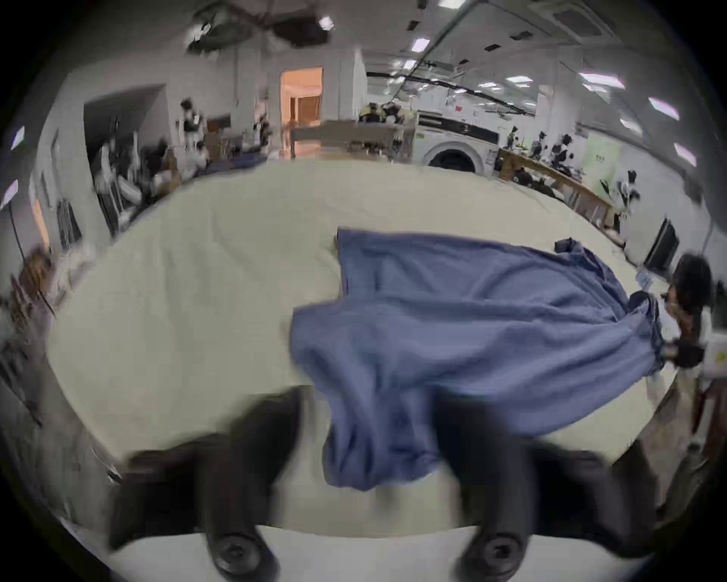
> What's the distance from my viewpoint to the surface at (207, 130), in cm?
291.2 cm.
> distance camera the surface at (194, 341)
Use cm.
17.1 cm.
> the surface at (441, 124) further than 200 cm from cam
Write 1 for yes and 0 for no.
0
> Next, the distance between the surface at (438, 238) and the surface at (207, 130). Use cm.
548.8 cm.
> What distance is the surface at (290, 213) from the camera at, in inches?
14.6 in.
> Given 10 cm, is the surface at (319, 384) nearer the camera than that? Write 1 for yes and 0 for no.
0
